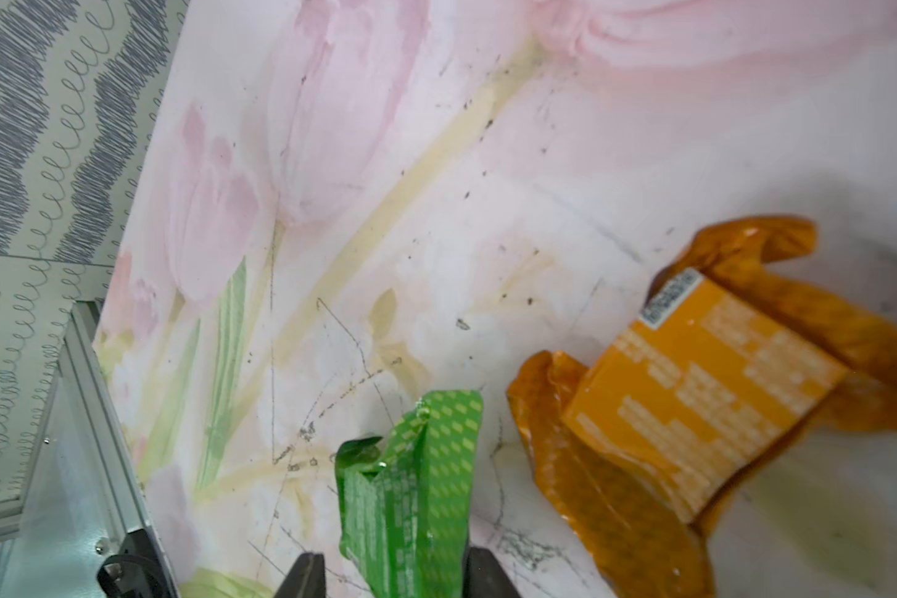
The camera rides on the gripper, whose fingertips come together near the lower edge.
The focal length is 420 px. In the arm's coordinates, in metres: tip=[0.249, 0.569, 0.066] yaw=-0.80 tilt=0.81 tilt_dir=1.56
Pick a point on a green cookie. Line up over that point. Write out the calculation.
Green cookie: pixel (413, 487)
Where the gripper would land: (479, 517)
Error right in the picture ≈ -0.006 m
Error up in the picture ≈ 0.014 m
Picture right, in the arm's axes = (cos(yaw), sin(yaw)) = (cos(-0.80), sin(-0.80)) = (0.697, -0.717)
Picture up, in the arm's axes = (-sin(yaw), cos(yaw)) = (0.717, 0.697)
Move = error right × picture right + error up × picture up = -0.006 × (0.697, -0.717) + 0.014 × (0.717, 0.697) = (0.006, 0.014) m
Goal = tip + move = (0.249, 0.569) + (0.006, 0.014) = (0.255, 0.583) m
Length of the move = √(0.006² + 0.014²) = 0.015 m
Lined up to begin with (within 0.02 m)? 0.015 < 0.02, so yes
